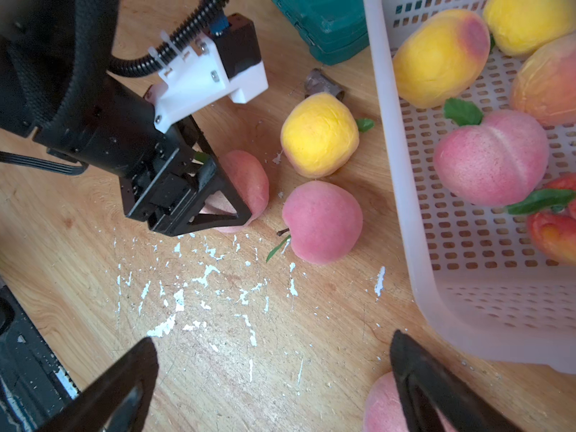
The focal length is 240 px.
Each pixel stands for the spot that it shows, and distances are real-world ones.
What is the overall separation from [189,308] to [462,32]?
1.217 feet

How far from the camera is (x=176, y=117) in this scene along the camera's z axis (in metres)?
0.170

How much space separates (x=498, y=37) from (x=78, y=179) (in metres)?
0.560

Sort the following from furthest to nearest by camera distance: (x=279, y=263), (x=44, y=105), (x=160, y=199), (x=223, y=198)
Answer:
(x=279, y=263), (x=223, y=198), (x=160, y=199), (x=44, y=105)

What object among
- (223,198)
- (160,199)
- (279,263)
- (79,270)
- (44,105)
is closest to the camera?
(44,105)

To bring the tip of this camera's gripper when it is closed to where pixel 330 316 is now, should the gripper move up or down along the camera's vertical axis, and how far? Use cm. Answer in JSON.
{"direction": "down", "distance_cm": 4.8}

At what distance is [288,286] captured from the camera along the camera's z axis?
10.54 inches

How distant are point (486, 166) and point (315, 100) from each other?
0.486 feet

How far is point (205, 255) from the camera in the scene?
0.956 feet

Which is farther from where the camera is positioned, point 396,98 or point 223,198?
point 223,198

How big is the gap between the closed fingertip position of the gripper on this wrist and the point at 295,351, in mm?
176

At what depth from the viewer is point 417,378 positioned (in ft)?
0.267

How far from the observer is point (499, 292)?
0.212 metres

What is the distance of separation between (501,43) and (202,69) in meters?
0.304

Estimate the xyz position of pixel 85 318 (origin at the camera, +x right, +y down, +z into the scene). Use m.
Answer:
(-0.259, 0.122, 0.297)

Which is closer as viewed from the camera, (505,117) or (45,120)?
(45,120)

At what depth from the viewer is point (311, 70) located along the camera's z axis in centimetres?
30.2

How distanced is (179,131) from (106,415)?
6.41 inches

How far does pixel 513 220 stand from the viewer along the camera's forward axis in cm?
24.7

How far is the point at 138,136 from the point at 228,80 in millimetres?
74

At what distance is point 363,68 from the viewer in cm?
31.8

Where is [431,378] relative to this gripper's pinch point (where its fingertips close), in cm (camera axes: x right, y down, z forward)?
(4.7, -0.4, -2.2)

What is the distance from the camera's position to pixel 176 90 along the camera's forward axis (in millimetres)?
164

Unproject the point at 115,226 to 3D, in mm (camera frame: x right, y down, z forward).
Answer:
(-240, 13, 322)

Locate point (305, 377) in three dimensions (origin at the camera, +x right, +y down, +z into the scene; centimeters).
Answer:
(1.6, 15.0, 24.5)

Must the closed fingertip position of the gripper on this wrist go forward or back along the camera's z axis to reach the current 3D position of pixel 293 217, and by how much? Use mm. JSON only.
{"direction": "forward", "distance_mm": 124}

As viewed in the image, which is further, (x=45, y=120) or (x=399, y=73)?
(x=399, y=73)
